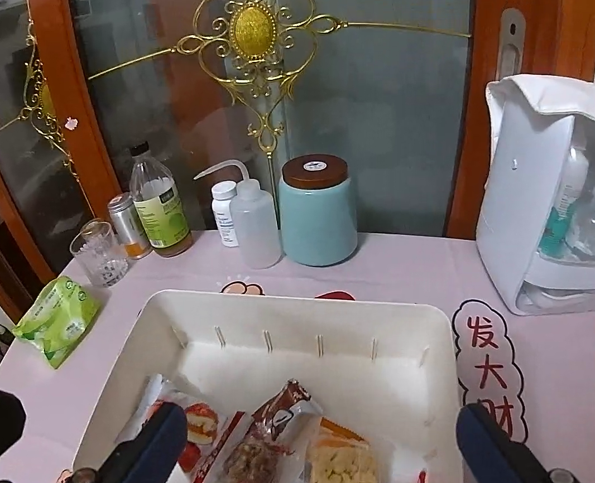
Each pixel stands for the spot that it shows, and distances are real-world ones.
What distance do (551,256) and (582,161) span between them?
11.5cm

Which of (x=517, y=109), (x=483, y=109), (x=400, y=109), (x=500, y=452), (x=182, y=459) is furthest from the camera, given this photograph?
(x=400, y=109)

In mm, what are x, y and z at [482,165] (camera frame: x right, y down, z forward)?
(270, -125, 450)

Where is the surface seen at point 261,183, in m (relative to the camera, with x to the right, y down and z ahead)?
(-0.060, -0.098, 0.568)

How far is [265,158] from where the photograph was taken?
53.9 centimetres

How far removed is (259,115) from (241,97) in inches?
1.60

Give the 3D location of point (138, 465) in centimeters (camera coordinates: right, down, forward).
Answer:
(-4.3, 5.5, 6.7)

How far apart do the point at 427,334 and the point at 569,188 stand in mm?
232

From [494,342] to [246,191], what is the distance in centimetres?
36.5

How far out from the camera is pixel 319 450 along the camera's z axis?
237 millimetres

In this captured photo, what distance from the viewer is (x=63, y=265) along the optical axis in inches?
32.93

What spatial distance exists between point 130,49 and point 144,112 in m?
0.116

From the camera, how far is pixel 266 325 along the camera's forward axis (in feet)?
1.159

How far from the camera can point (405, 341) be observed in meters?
0.327

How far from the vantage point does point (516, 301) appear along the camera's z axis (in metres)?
0.356

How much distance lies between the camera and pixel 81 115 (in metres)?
0.490

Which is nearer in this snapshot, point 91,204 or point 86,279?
point 86,279

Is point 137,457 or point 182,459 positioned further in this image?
point 182,459

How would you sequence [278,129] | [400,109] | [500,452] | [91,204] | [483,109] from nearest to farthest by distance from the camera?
[500,452] → [483,109] → [400,109] → [278,129] → [91,204]

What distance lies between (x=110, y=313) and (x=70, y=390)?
0.139 metres

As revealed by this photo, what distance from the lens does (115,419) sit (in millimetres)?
260

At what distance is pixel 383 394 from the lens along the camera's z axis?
31.8 cm

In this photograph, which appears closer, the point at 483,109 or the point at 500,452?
the point at 500,452
